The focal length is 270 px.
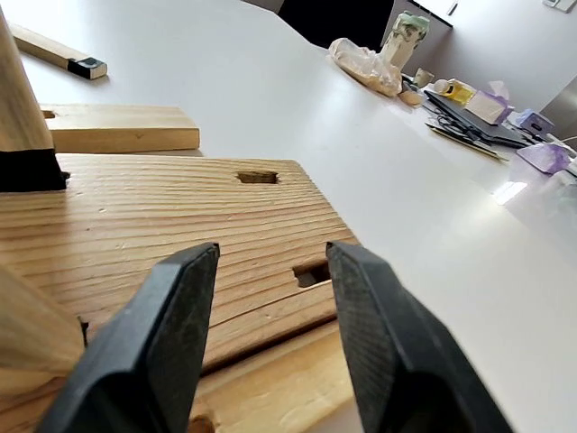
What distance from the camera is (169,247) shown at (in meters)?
0.124

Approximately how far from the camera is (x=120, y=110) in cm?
18.4

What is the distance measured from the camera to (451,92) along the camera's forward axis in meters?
0.805

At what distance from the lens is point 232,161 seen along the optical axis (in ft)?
0.609

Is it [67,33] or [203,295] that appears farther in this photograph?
[67,33]

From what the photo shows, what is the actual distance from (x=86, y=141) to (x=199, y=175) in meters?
0.070

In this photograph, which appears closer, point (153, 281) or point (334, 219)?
point (153, 281)

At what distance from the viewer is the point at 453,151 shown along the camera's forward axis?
501mm

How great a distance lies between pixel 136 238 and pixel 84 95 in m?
0.167

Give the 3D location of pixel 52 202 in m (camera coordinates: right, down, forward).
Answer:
(-0.100, -0.013, 0.118)

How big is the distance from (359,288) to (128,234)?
0.337 ft

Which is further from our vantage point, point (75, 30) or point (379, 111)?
point (379, 111)

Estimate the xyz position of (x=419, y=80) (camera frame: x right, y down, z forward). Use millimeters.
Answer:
(382, -424, 769)

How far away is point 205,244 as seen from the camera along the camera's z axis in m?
0.093

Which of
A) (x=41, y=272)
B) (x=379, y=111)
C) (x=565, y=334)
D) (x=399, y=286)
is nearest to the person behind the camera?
(x=399, y=286)

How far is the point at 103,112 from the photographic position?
0.176 metres

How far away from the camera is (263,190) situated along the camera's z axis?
6.99 inches

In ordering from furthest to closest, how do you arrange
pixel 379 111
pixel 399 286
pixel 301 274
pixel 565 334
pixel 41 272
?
pixel 379 111 → pixel 565 334 → pixel 301 274 → pixel 41 272 → pixel 399 286

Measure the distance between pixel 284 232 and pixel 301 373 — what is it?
0.243ft

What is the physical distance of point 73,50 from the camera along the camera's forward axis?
0.758 ft

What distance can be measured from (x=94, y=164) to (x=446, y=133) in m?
0.622

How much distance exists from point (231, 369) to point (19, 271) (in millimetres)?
83

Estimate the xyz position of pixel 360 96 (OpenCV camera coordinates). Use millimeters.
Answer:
(140, -248, 500)
